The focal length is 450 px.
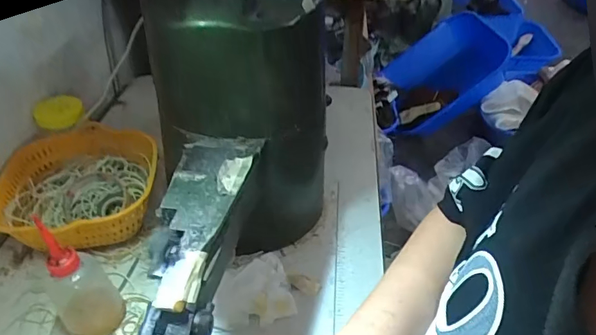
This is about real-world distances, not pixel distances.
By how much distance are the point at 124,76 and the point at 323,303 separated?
66.5 cm

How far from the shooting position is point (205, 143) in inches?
19.29

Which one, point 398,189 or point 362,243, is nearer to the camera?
point 362,243

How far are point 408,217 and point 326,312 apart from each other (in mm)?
1160

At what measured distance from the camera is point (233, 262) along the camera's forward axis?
59.1cm

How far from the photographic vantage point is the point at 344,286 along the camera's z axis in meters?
0.572

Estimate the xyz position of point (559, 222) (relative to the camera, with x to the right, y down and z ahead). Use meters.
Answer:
(0.126, 0.027, 0.216)

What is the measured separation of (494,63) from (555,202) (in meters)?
2.009

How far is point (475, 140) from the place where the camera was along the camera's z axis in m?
1.716

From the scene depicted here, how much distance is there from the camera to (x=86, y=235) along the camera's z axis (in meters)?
0.556

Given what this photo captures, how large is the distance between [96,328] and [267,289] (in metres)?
0.196

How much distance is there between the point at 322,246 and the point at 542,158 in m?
0.402

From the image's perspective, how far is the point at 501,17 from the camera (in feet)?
6.809

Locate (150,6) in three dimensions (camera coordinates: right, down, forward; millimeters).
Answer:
(-146, -160, 442)

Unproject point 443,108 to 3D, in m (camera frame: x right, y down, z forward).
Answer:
(0.564, -0.228, 1.736)

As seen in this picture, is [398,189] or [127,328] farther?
[398,189]

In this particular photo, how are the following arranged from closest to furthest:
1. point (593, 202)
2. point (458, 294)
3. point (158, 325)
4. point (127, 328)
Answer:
point (593, 202) < point (458, 294) < point (158, 325) < point (127, 328)

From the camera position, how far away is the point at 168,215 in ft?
1.366

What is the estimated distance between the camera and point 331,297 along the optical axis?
0.556m

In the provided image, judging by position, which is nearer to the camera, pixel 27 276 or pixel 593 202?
pixel 593 202

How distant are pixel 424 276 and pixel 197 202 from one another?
212mm

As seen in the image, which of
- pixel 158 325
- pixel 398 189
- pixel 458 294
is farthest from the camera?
pixel 398 189

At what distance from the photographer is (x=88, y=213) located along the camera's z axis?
1.933 ft
